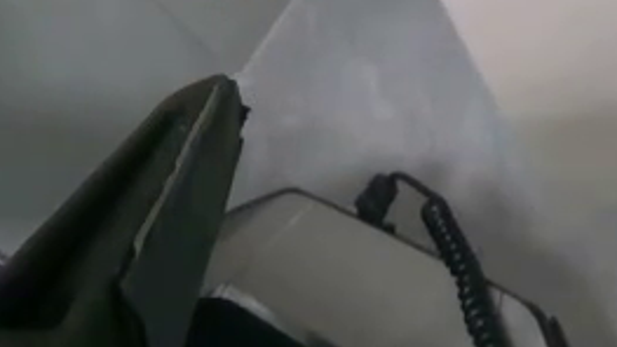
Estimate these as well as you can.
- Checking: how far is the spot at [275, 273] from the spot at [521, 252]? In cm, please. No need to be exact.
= 27
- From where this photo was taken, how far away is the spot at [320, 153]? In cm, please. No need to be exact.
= 89
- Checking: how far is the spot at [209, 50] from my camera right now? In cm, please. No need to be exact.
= 101
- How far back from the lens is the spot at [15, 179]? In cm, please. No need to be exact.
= 91
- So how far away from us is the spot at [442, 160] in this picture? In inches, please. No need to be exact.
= 32
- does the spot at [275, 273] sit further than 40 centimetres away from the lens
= yep
